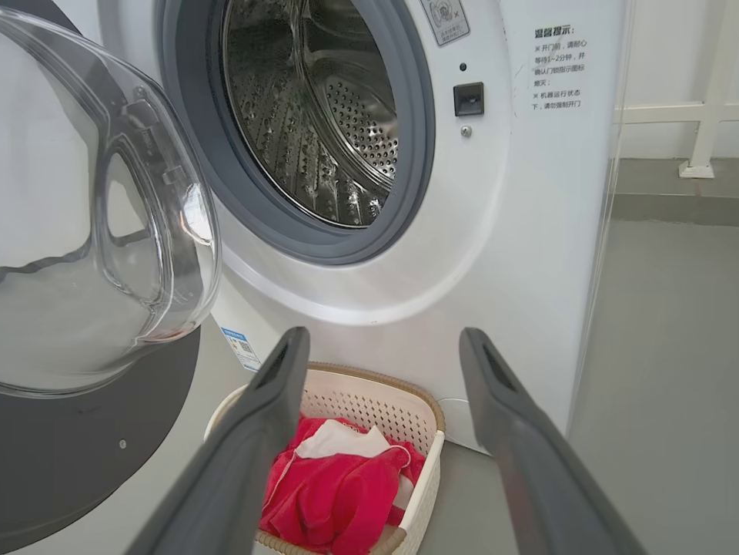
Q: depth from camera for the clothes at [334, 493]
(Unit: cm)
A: 40.6 cm.
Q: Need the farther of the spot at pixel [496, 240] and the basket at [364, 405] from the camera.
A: The basket at [364, 405].
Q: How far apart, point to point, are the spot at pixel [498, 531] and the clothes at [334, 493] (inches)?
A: 8.6 in.
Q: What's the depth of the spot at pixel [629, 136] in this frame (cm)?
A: 102.2 cm.
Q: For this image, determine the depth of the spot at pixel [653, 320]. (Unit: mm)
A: 694 mm.
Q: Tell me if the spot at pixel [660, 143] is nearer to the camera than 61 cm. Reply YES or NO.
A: NO.
